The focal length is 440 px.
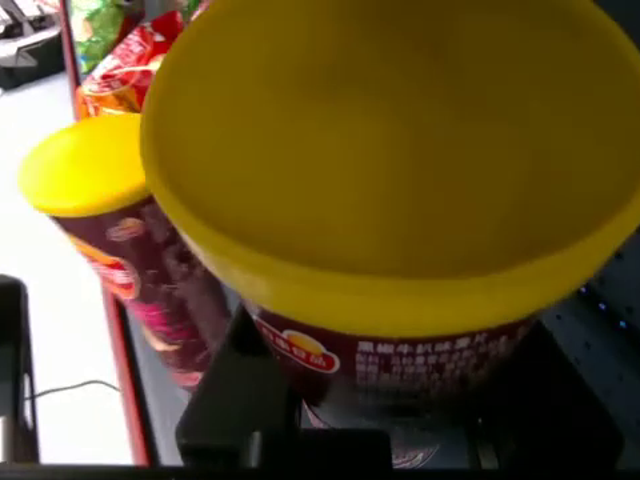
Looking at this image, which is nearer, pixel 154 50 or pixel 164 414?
pixel 164 414

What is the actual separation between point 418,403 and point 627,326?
0.287 m

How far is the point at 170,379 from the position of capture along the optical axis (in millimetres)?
353

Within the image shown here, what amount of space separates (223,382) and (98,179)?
136mm

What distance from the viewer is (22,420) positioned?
480mm

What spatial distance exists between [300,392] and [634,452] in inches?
13.25

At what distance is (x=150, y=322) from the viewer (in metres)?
0.241

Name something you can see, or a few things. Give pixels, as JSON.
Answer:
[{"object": "held can", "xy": [403, 148]}]

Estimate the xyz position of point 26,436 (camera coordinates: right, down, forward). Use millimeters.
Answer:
(-314, 211, 474)

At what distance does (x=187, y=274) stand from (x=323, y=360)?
17.7 cm

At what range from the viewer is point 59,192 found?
0.181 meters

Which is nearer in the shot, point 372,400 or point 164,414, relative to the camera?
point 372,400

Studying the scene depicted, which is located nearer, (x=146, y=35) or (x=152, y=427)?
(x=152, y=427)

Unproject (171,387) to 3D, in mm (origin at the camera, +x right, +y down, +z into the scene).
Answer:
(-117, 117, 349)

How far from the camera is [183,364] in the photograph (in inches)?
10.93

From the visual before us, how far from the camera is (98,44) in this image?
69.0cm

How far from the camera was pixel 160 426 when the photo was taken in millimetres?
331

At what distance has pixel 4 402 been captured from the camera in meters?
0.483
